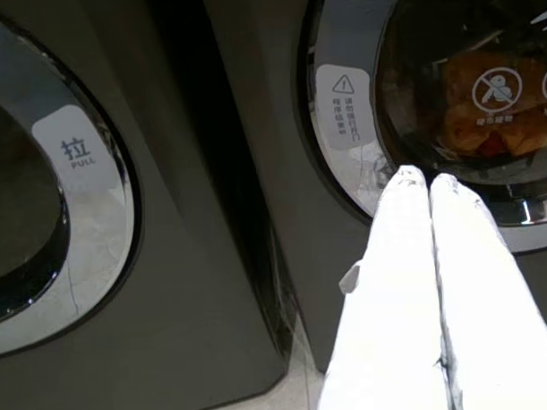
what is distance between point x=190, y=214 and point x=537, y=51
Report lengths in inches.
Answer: Estimated: 16.6 inches.
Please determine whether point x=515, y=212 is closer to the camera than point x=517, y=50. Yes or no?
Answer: no
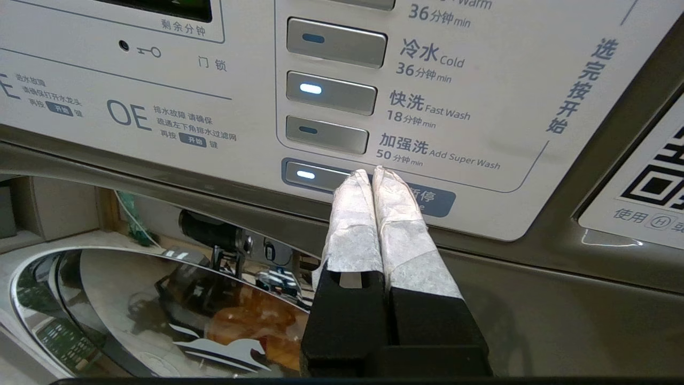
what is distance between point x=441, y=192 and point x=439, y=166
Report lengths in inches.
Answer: Estimated: 0.5 inches.
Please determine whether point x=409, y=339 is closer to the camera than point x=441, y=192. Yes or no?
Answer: yes
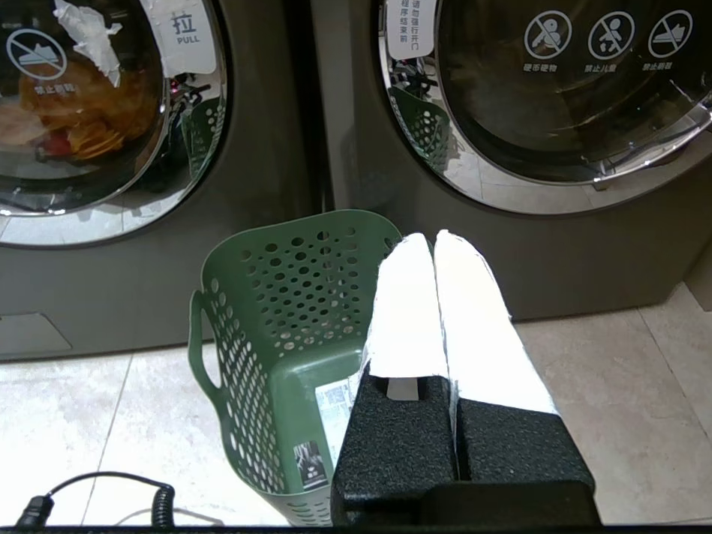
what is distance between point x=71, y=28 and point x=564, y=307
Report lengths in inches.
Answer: Estimated: 33.8 inches.
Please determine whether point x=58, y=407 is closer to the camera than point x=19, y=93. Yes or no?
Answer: no
